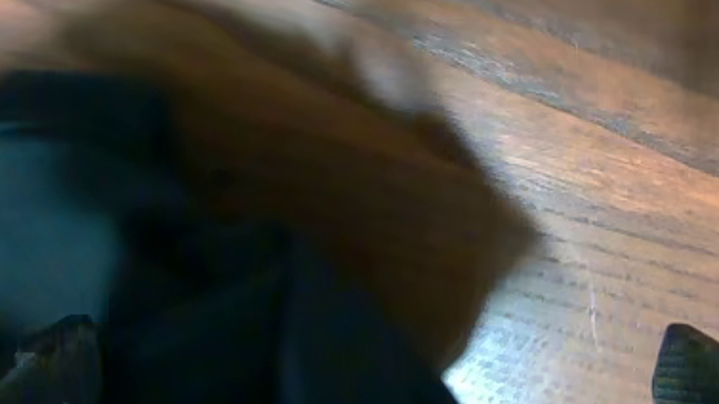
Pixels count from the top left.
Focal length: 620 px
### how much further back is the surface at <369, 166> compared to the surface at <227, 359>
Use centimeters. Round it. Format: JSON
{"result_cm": 3}

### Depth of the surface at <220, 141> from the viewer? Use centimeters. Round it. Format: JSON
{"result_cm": 15}

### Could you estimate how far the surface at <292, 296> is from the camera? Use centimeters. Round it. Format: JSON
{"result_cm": 12}

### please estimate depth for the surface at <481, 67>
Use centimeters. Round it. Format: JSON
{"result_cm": 13}

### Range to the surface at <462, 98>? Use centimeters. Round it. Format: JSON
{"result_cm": 13}

